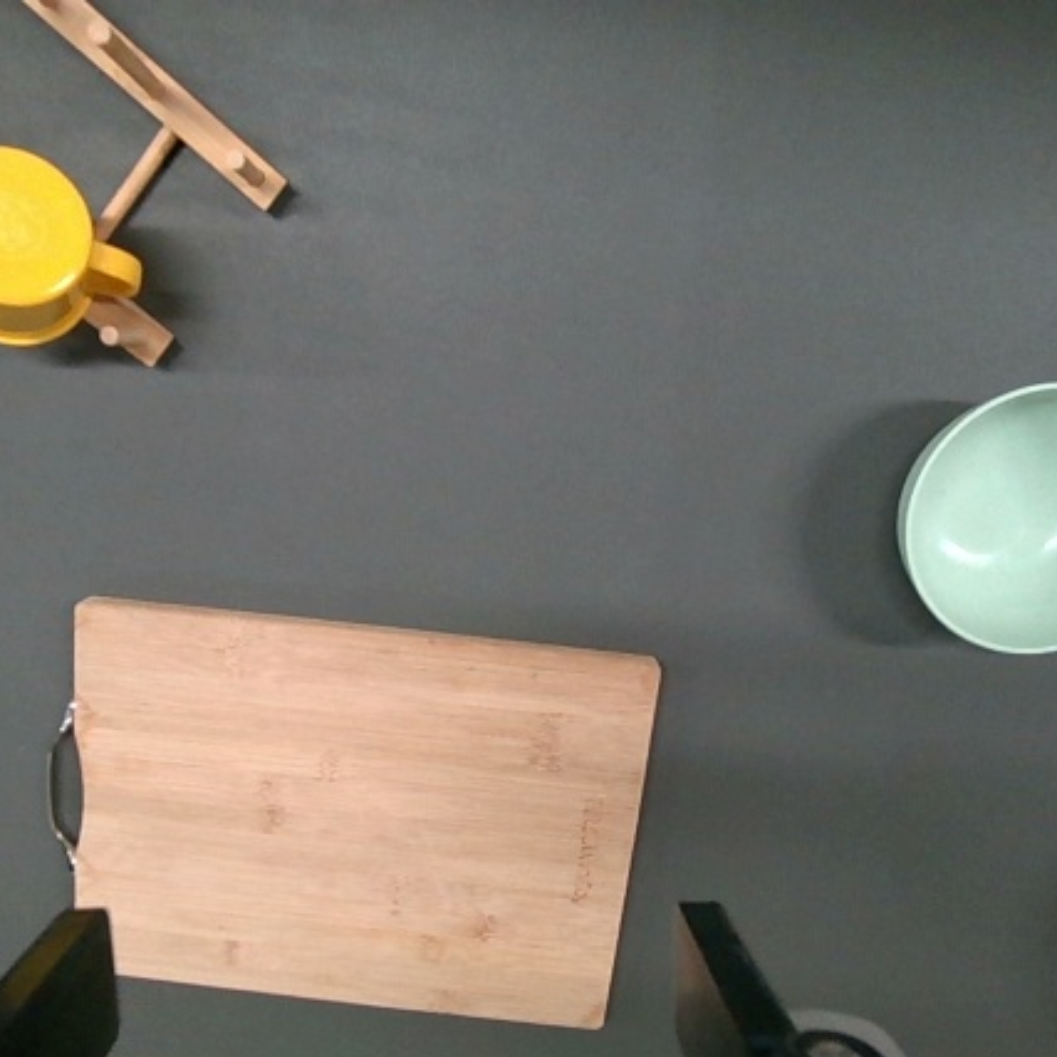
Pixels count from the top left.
How about the cutting board at pixel (x=365, y=808), does it exceed 20 centimetres across? -> Yes
Report the depth value at the cutting board at pixel (x=365, y=808). Tell me briefly. -> About 56.3 centimetres.
